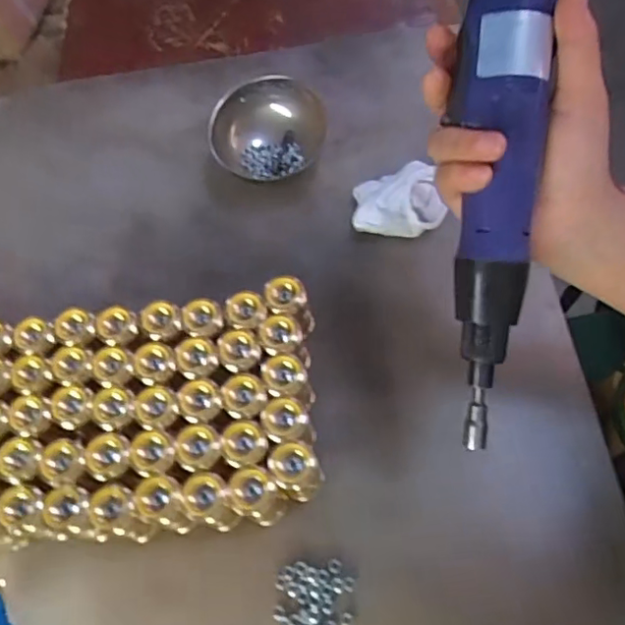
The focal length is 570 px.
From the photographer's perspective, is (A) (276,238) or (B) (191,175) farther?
(B) (191,175)

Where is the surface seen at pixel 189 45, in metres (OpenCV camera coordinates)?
(-0.139, -0.302, 0.648)

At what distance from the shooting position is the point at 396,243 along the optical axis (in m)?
0.505

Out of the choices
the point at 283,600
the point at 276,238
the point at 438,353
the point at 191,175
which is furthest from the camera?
the point at 191,175

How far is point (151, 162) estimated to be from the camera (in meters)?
0.576

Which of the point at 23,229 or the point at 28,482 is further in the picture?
the point at 23,229

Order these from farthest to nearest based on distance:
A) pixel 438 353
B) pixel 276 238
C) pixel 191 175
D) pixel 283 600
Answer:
pixel 191 175
pixel 276 238
pixel 438 353
pixel 283 600

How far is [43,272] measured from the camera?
542 millimetres

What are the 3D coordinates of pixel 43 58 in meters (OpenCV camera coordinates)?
(-0.321, -0.303, 0.684)

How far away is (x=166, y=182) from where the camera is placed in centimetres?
57.3

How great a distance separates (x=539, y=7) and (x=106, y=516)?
0.387 metres

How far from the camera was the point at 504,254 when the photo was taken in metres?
0.293

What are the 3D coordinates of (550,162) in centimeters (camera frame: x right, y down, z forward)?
(12.4, -7.8, 29.9)

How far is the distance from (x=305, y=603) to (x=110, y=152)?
445 mm

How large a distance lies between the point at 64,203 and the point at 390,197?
0.311m

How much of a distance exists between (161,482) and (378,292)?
9.29 inches

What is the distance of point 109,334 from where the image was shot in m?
0.438

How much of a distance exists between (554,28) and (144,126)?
0.424 m

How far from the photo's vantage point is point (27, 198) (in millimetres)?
550

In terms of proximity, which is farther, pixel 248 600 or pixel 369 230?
pixel 369 230

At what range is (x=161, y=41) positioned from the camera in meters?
0.657

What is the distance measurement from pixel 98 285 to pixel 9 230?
10.4cm

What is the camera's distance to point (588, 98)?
285 millimetres
